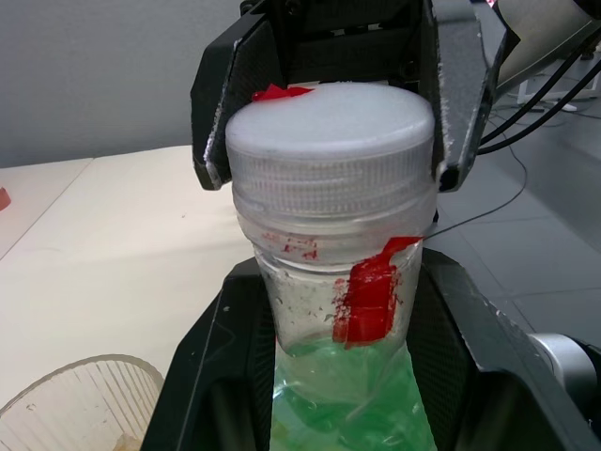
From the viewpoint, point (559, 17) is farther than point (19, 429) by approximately 8.0 centimeters.
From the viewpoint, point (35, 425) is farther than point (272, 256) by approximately 8.0 centimeters.
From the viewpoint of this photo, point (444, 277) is 6.8 centimeters away.
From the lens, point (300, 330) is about 7.3 centimeters away.
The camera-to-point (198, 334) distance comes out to 6.3 centimeters.
